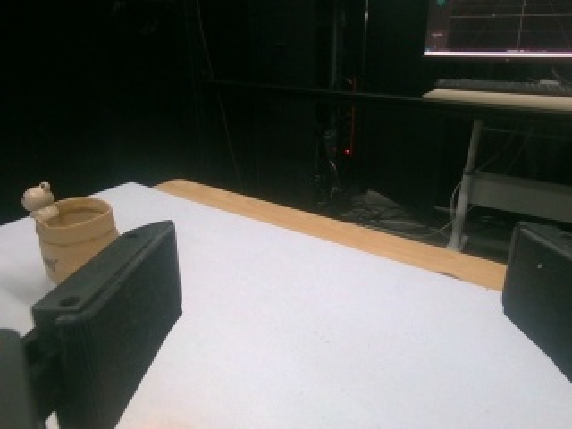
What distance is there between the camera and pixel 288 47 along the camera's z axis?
152.9 centimetres

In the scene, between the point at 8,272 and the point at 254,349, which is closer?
the point at 254,349

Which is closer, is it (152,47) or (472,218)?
(152,47)

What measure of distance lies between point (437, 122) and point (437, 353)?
5.396ft

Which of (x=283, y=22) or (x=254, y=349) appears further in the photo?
(x=283, y=22)

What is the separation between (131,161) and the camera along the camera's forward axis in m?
1.389

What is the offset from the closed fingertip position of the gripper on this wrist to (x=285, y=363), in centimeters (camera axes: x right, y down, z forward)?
(-1.3, 11.5, 20.5)

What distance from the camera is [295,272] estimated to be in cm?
44.0

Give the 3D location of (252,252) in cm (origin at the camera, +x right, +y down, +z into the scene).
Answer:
(-4.0, 4.7, 48.0)

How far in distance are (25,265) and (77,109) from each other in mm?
884

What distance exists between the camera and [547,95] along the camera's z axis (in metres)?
1.213

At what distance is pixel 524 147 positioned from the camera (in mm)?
1794

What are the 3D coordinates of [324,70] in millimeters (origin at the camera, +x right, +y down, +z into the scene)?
(214, -798, 2145)

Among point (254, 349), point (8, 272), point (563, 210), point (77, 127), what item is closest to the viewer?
point (254, 349)

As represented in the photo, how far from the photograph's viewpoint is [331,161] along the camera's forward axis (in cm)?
209.8

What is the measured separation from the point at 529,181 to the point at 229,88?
1279mm

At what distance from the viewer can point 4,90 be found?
100.9 centimetres

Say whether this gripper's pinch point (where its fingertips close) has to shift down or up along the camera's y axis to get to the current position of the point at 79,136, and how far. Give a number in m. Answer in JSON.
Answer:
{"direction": "up", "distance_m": 0.245}

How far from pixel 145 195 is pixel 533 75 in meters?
1.556

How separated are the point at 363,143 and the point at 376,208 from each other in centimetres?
38.1

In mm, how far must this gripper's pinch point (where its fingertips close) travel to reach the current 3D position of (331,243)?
390

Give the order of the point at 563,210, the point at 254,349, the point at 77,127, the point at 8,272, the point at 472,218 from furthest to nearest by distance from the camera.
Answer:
the point at 472,218 > the point at 563,210 > the point at 77,127 > the point at 8,272 > the point at 254,349

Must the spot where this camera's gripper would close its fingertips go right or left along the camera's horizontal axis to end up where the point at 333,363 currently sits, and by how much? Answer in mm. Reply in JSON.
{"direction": "right", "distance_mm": 26}

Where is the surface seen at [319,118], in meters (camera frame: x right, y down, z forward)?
(0.185, -0.530, 2.151)

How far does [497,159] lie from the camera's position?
1849mm

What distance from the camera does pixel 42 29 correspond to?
1.058m

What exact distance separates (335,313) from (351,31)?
203.5 cm
